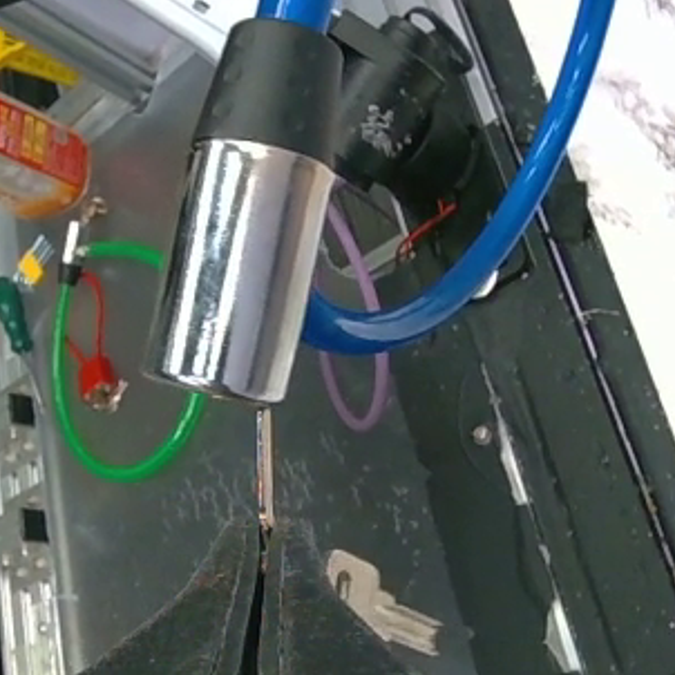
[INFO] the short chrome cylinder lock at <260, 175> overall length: 2.3 inches
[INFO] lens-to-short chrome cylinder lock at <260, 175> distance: 5.3 inches
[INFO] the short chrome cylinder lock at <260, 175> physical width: 0.8 inches
